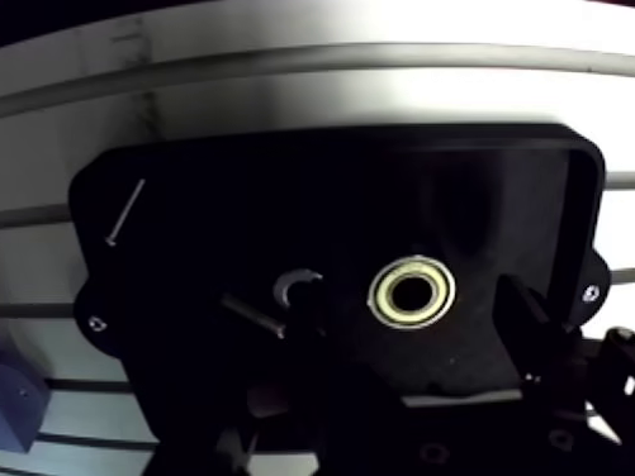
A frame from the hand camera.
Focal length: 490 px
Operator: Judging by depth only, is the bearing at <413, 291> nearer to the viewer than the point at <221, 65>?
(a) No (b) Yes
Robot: (a)
